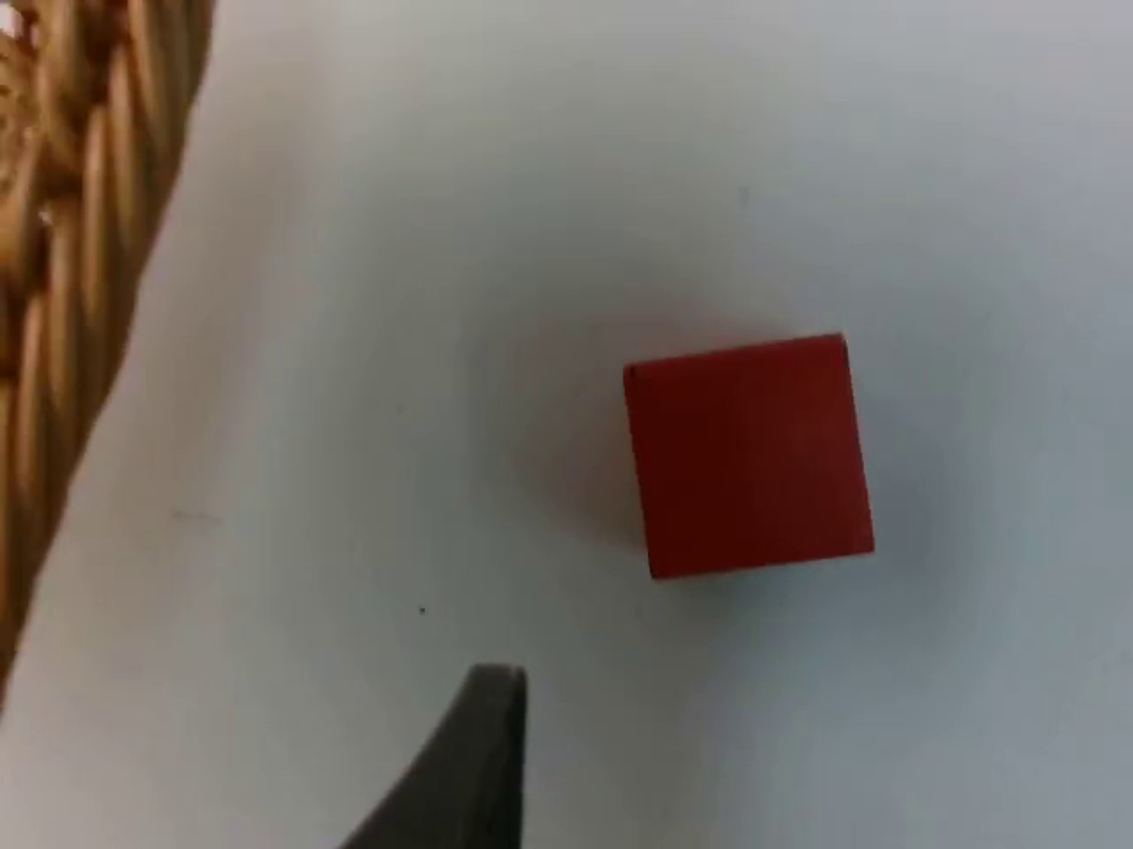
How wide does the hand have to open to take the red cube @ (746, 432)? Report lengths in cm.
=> 4.5 centimetres
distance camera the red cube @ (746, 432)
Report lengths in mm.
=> 225 millimetres
